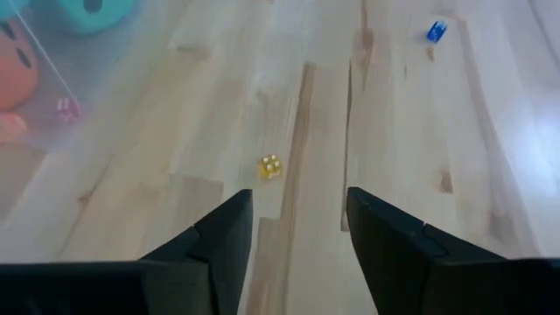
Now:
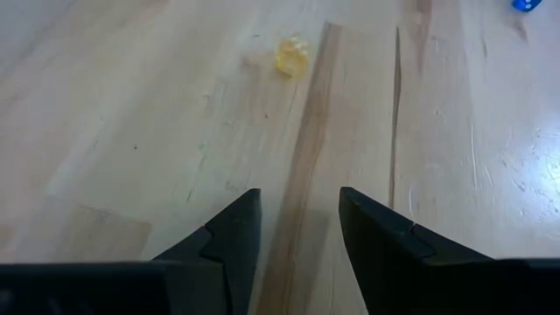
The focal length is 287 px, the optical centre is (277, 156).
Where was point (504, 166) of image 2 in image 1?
[411, 141]
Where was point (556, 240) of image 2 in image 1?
[435, 177]
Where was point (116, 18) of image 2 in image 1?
[182, 73]
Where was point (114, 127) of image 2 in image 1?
[195, 136]
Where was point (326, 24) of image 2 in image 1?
[305, 64]
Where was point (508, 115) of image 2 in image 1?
[417, 111]
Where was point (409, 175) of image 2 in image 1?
[356, 149]
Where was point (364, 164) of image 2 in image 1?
[330, 145]
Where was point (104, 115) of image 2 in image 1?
[188, 130]
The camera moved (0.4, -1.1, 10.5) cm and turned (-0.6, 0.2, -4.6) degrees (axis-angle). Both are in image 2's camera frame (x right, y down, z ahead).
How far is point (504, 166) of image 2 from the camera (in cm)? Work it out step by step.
In image 1: (411, 141)
Lens distortion: small
With the camera's turn undone = (411, 141) rotated by (0.6, -0.2, 4.6) degrees = (411, 149)
Disparity in x = 411 - 504 = -93 px
Pixels from centre = 411 - 277 = 134 px
Depth = (focal length * move right - pixels from centre * move ahead) / disparity = (287 * 0.4 - 134 * 10.5) / (-93) = (114.8 - 1407) / (-93) = -1292.2 / (-93) = 13.9 cm
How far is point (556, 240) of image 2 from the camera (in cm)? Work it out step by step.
In image 1: (435, 177)
Lens distortion: small
With the camera's turn undone = (435, 177) rotated by (0.6, -0.2, 4.6) degrees = (431, 186)
Disparity in x = 431 - 556 = -125 px
Pixels from centre = 431 - 277 = 154 px
Depth = (focal length * move right - pixels from centre * move ahead) / disparity = (287 * 0.4 - 154 * 10.5) / (-125) = (114.8 - 1617) / (-125) = -1502.2 / (-125) = 12.0 cm
